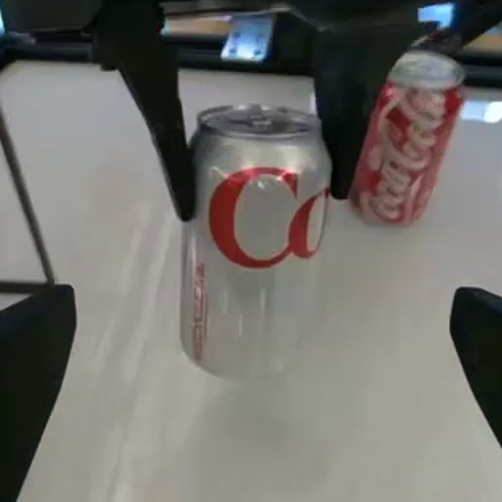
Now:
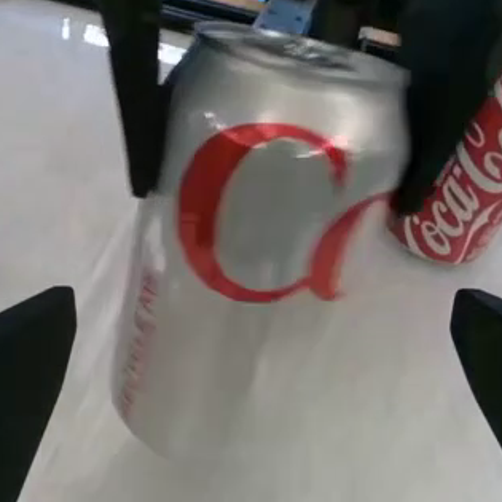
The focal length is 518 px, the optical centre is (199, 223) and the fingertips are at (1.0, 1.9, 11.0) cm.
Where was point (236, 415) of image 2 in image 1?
[271, 342]
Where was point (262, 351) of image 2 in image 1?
[275, 296]
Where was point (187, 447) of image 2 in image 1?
[247, 370]
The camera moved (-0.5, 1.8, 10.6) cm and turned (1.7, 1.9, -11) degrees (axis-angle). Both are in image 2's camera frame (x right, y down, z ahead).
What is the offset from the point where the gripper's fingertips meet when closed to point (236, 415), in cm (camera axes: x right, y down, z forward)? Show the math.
Match in image 1: (271, 342)
Lens distortion: small
Without the rotation = (271, 342) rotated by (-1.7, -1.9, 11) degrees = (229, 368)
Disparity in y = 368 − 415 = -47 px
Pixels from centre = 368 − 223 = 145 px
Depth = (focal length × move down − pixels from centre × move ahead) ÷ disparity = (518 × 1.8 − 145 × 10.6) ÷ (-47) = (932.4 − 1537) ÷ (-47) = -604.6 ÷ (-47) = 12.9 cm
Right of the camera = (x − centre x) × depth ÷ focal length = (236 − 199) × 12.9 ÷ 518 = 0.9 cm
Down from the camera = (y − centre y) × depth ÷ focal length = (415 − 223) × 12.9 ÷ 518 = 4.8 cm
Offset = (right, down, depth) − fingertips = (0.9, 4.8, 12.9) − (1.0, 1.9, 11.0) = (-0.1, 2.9, 1.9) cm
Between the fingers? no
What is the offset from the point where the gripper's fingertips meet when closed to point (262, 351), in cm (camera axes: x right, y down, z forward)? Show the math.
Match in image 1: (275, 296)
Lens distortion: too large to triangulate
Depth by eye ≈ 12.1 cm
Right of the camera = (x − centre x) × depth ÷ focal length = (262 − 199) × 12.1 ÷ 518 = 1.5 cm
Down from the camera = (y − centre y) × depth ÷ focal length = (351 − 223) × 12.1 ÷ 518 = 3.0 cm
Offset = (right, down, depth) − fingertips = (1.5, 3.0, 12.1) − (1.0, 1.9, 11.0) = (0.5, 1.1, 1.1) cm
Between the fingers? maybe
